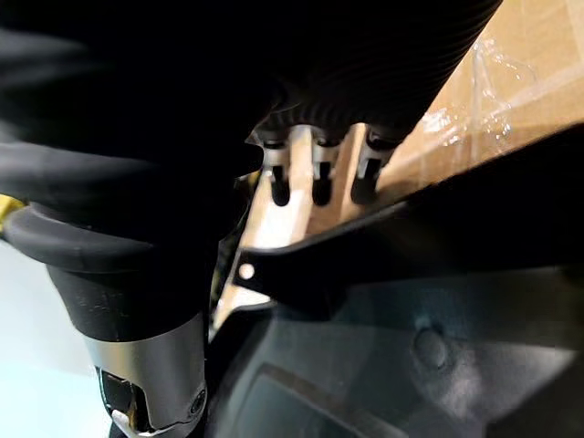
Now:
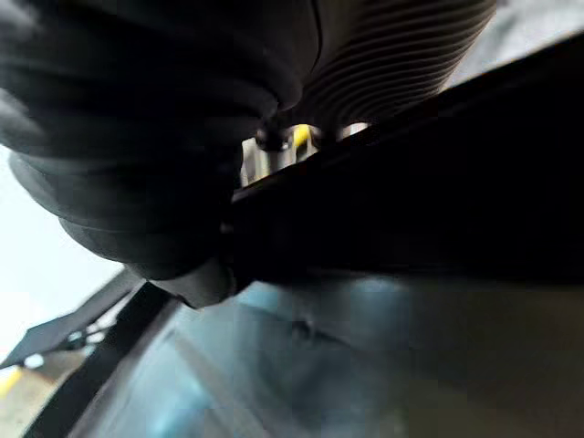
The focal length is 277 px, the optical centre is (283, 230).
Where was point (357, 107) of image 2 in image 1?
on the gripper
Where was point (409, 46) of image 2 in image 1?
on the gripper
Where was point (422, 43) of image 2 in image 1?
on the gripper
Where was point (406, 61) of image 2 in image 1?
on the gripper
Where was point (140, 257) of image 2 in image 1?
on the gripper
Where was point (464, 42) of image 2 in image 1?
on the gripper
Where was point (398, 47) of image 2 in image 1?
on the gripper
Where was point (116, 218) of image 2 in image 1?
on the gripper
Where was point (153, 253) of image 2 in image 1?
on the gripper
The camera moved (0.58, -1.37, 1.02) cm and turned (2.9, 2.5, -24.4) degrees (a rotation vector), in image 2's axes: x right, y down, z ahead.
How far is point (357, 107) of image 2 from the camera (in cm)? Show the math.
Match in image 1: it moves with the camera, so can't triangulate
Depth by eye ≈ 9.3 cm
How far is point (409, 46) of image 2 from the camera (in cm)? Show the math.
Match in image 1: it moves with the camera, so can't triangulate
Depth by eye ≈ 7.1 cm
